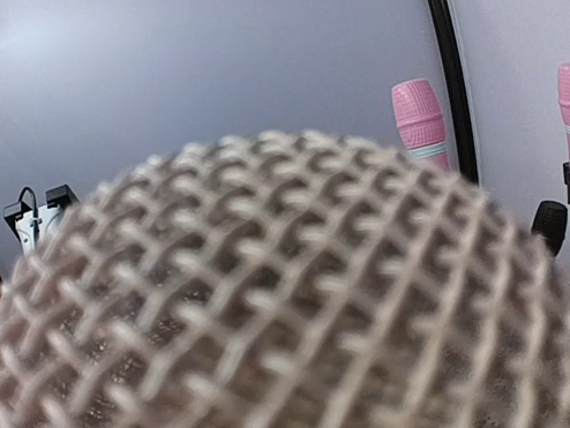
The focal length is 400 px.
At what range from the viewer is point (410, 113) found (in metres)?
0.328

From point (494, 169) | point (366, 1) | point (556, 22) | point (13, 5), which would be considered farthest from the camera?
point (494, 169)

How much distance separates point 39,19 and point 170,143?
0.338 m

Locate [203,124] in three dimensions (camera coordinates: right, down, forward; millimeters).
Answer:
(-142, -156, 668)

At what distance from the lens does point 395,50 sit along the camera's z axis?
28.51 inches

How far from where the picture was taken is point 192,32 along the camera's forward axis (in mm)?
623

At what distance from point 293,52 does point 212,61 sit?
0.147 meters

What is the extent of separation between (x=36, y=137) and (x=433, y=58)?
79.1 centimetres

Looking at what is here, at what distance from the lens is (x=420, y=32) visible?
729mm

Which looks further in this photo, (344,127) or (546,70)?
(344,127)

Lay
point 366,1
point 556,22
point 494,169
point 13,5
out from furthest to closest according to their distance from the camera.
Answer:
point 494,169 → point 366,1 → point 13,5 → point 556,22

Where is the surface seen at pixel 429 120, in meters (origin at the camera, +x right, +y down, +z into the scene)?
(0.127, -0.082, 0.325)

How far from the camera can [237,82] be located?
665mm

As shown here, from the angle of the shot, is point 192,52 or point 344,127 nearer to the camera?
point 192,52

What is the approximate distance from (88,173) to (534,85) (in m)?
0.794

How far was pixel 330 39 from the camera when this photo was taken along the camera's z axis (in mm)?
687

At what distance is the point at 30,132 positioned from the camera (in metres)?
0.587

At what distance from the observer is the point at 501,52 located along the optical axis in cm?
61.4

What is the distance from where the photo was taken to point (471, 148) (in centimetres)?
79.1

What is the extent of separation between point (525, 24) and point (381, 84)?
305mm

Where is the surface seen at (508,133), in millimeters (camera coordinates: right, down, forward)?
(435, -156, 676)

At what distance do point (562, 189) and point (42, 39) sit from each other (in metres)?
0.943
